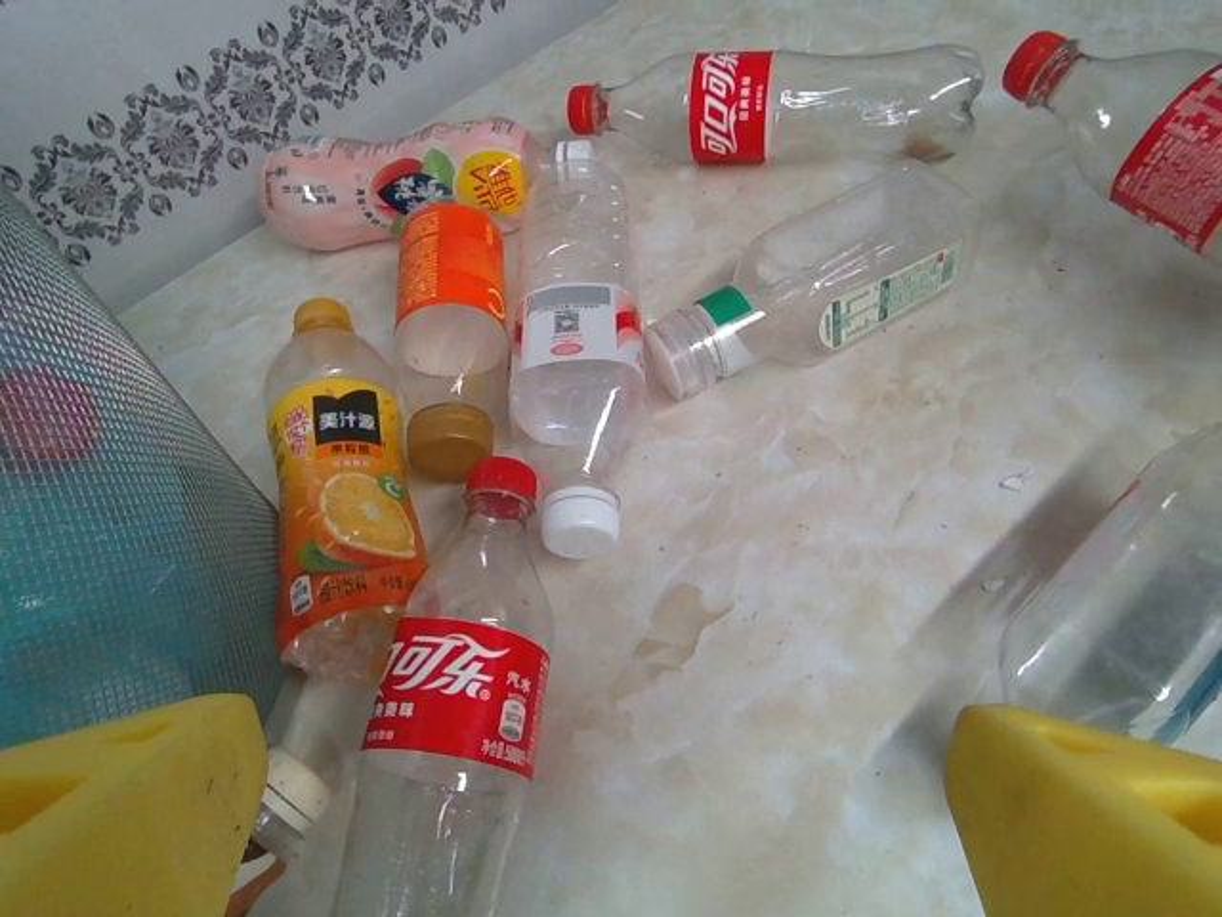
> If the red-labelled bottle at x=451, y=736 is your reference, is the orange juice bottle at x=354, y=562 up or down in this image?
up
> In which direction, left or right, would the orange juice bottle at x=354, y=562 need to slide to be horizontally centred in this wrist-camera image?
right
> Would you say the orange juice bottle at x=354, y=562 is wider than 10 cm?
nope
